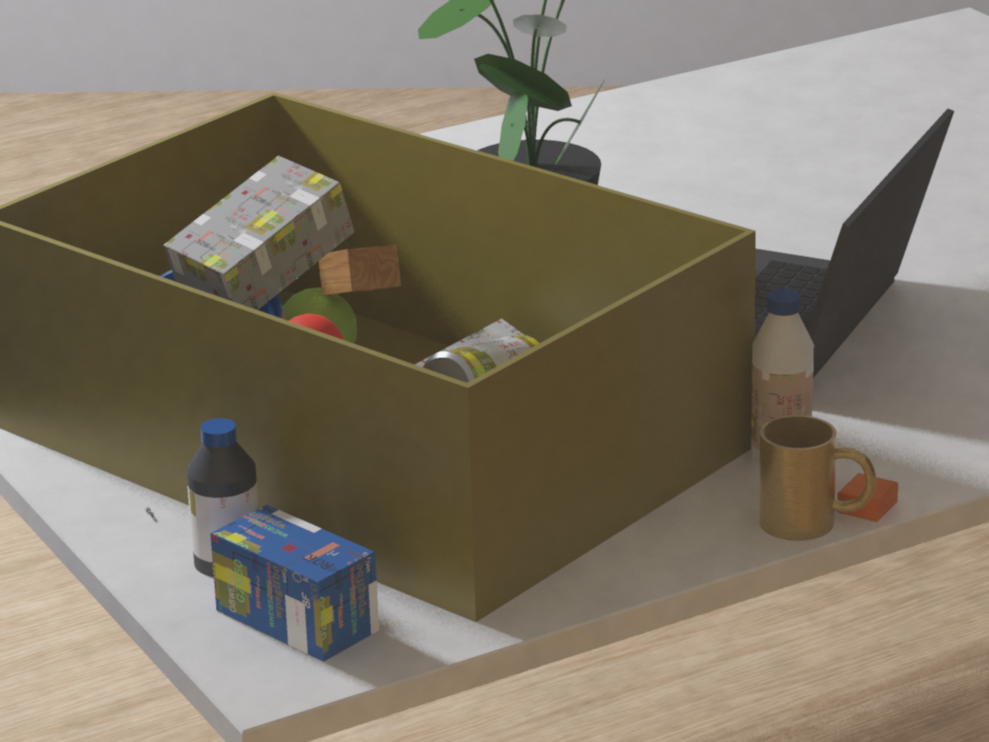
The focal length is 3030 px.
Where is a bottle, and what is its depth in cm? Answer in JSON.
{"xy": [218, 487], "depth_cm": 258.9}
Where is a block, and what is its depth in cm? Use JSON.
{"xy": [359, 270], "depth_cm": 290.4}
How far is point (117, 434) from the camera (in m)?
2.781
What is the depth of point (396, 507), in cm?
256.2
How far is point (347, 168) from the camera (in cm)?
303.7
